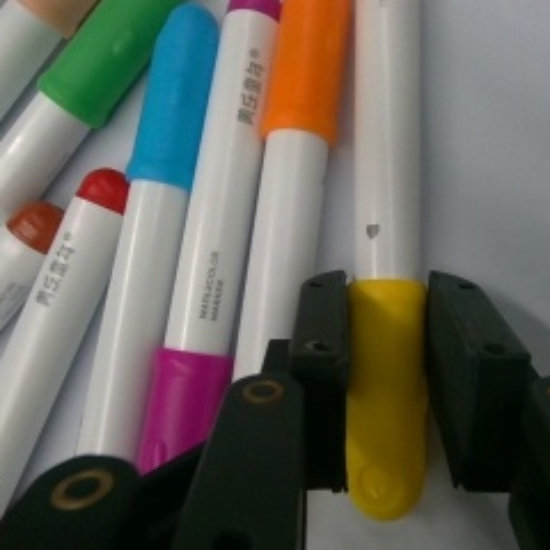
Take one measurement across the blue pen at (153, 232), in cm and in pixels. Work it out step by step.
True size ≈ 1.3 cm
Edges: (125, 227), (179, 237)
Size in the image = √((179 − 125)² + (237 − 227)²) = 55 px
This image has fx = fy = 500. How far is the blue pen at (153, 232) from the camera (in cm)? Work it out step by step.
Distance = focal length × true size ÷ size in the image = 500 × 1.3 ÷ 55 = 11.8 cm
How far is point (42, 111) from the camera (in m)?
0.130
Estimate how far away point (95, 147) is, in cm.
13.7
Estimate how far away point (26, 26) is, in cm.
13.3
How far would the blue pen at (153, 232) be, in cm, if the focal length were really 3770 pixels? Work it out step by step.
Distance = focal length × true size ÷ size in the image = 3770 × 1.3 ÷ 55 = 89.1 cm
